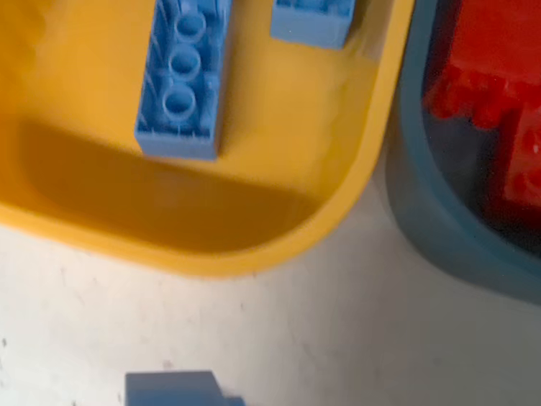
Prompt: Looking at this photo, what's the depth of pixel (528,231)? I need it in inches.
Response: 8.0

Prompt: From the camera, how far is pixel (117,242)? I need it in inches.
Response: 5.2

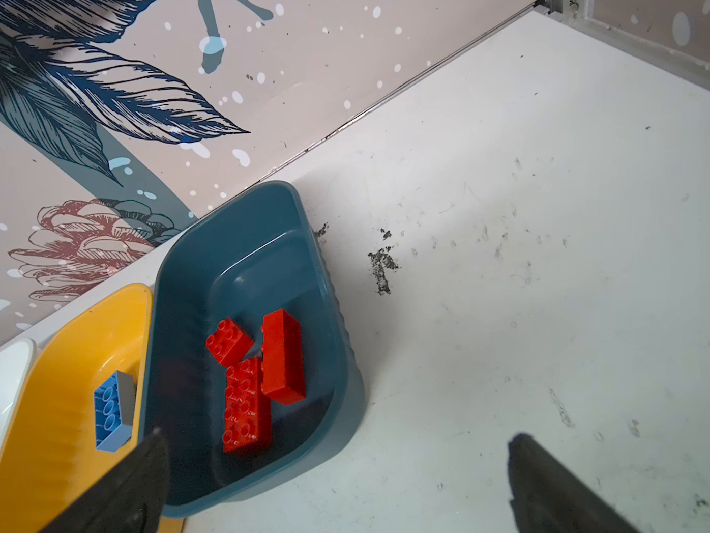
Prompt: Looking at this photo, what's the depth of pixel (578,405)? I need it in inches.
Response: 8.2

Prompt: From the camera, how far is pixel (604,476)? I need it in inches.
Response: 7.5

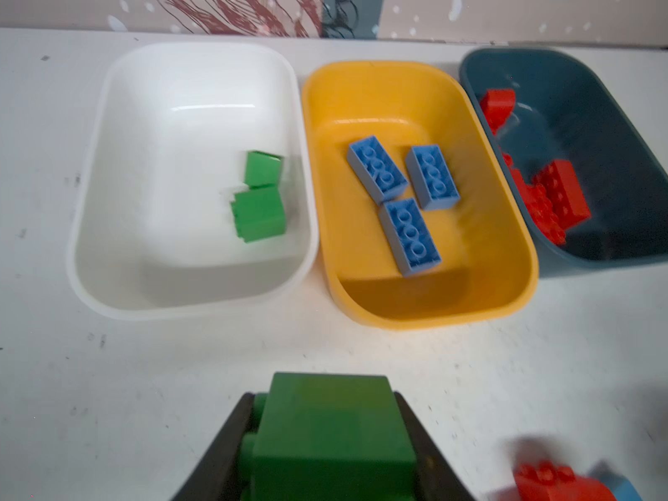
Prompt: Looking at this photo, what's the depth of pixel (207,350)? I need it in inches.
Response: 8.8

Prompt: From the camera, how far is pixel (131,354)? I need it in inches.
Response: 8.4

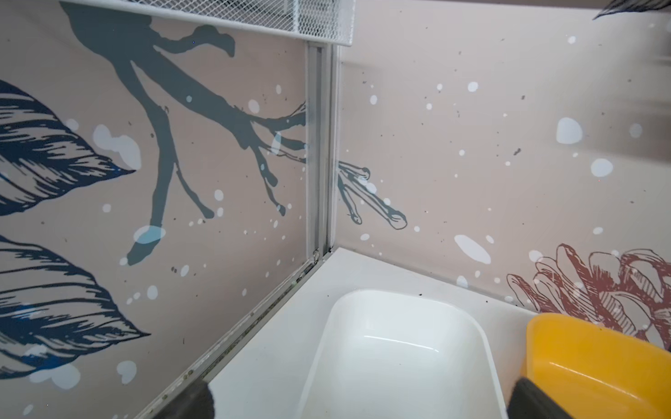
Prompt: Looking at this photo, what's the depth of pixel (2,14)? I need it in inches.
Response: 8.1

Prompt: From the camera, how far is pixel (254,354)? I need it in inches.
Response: 14.1

